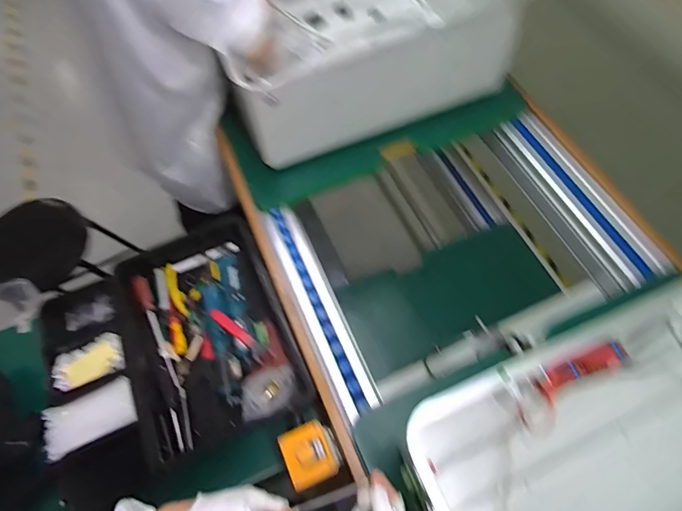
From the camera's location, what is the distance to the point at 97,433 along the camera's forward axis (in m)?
0.735

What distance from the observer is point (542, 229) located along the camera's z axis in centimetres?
177.1

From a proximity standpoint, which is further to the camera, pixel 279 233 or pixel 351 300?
pixel 351 300

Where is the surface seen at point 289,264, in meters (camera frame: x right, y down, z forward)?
(-0.107, 0.019, 0.870)

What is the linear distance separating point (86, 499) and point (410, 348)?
0.791m

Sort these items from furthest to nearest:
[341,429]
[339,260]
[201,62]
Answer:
[339,260] > [201,62] > [341,429]

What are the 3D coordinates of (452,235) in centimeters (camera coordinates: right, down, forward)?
(33.3, -5.9, 125.2)

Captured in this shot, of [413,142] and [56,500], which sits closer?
[56,500]

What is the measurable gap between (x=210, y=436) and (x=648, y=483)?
2.279ft

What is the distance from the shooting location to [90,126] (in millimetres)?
1730

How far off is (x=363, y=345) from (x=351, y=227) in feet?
1.209

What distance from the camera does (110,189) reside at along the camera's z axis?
6.311ft

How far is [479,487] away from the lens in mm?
604

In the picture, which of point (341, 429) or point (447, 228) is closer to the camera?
point (341, 429)

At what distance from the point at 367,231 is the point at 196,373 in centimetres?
69.6

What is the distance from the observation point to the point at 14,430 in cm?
73.0

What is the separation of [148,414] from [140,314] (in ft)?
0.732

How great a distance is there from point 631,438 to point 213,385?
27.52 inches

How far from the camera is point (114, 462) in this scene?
72.8 cm

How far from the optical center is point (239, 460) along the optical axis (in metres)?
0.753

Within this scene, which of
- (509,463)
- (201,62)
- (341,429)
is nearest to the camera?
(509,463)

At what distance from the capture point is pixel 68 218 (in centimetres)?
127.7

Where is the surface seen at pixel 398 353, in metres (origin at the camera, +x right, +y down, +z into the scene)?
(0.162, 0.276, 1.175)
